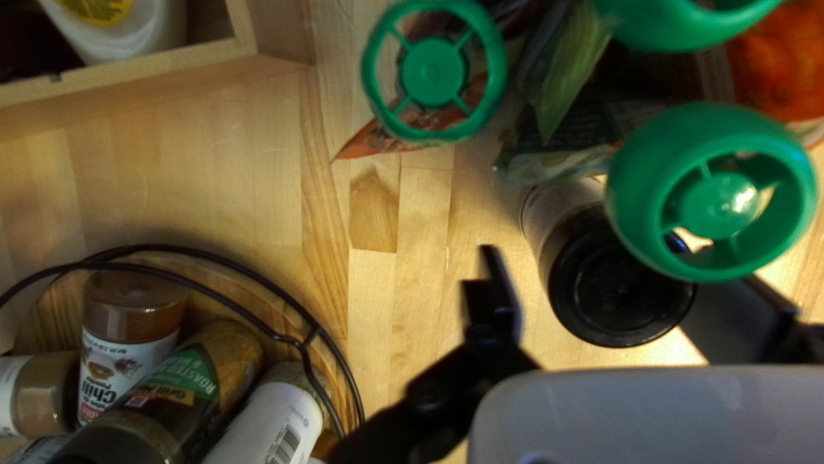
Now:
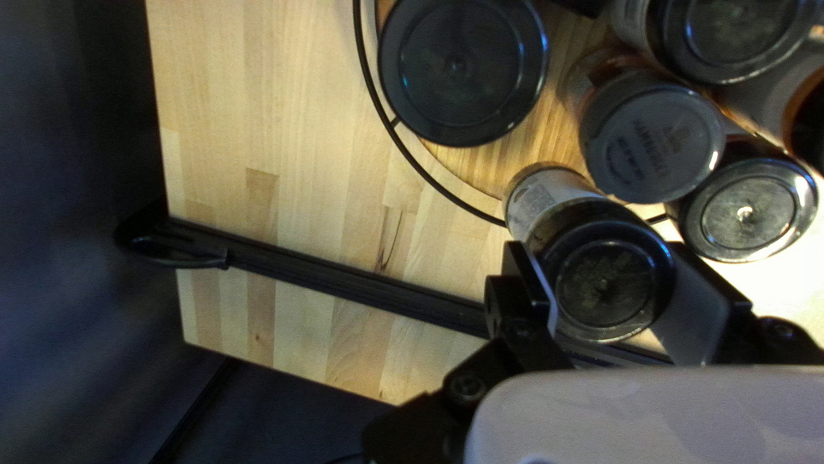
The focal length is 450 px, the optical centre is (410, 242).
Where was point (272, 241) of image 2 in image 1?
out of view
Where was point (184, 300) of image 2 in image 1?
out of view
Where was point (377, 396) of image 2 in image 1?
out of view
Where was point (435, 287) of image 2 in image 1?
out of view
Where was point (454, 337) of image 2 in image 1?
out of view
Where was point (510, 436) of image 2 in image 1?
on the gripper
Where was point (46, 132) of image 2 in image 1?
out of view
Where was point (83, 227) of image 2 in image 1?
out of view
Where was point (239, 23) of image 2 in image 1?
out of view
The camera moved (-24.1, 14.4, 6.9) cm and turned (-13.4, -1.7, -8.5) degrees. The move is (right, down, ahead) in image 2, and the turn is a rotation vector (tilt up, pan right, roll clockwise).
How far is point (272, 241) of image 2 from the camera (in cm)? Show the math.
Match in image 1: out of view, so can't triangulate
Estimated depth ~ 38.9 cm
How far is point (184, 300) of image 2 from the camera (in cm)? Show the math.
Match in image 1: out of view, so can't triangulate
Estimated depth ~ 44.9 cm
